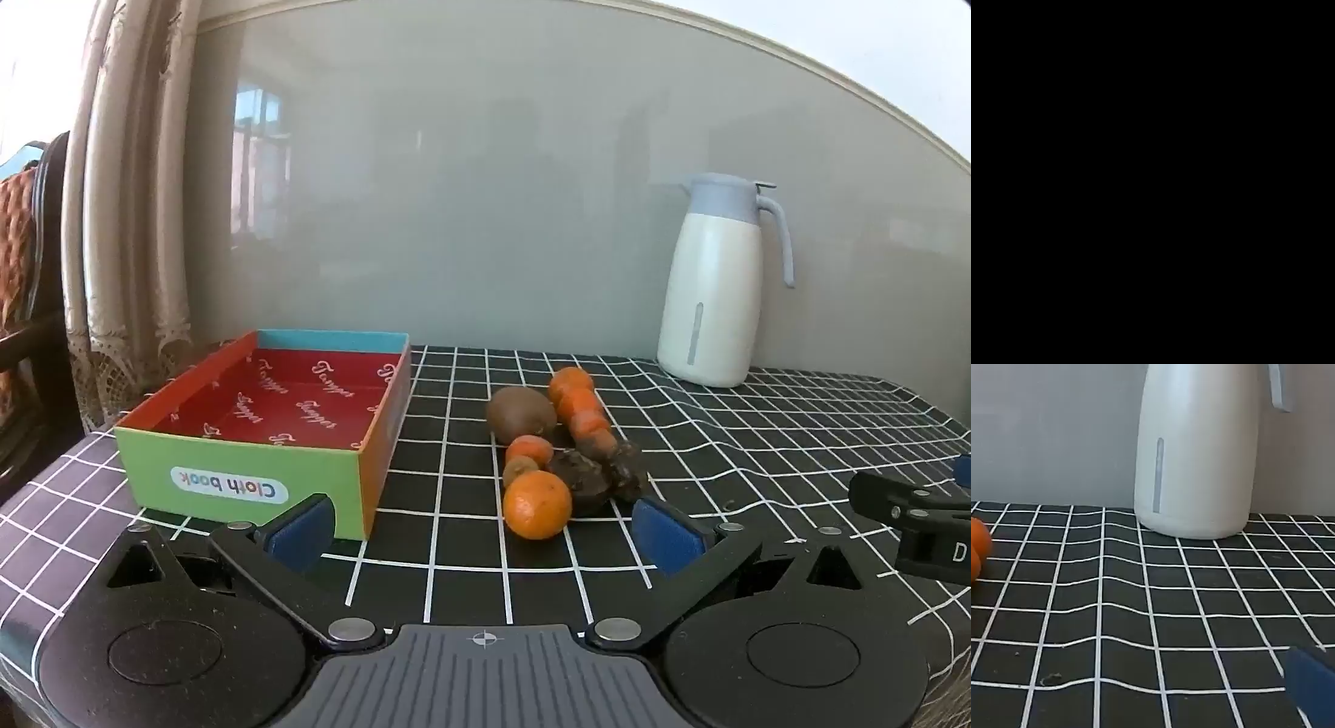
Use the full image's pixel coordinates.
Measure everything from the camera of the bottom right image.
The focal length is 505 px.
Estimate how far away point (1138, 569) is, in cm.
44.9
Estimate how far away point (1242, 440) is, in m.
0.505
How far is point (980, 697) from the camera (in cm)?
26.6
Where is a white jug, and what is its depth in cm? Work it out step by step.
Position in the image: (1198, 419)
Opposite edges: (1141, 401), (1259, 416)
Size in the image = √((1259 − 1141)² + (416 − 401)²) = 119 px
Actual size ≈ 12.6 cm
Distance = focal length × actual size ÷ size in the image = 505 × 12.6 ÷ 119 = 53.5 cm
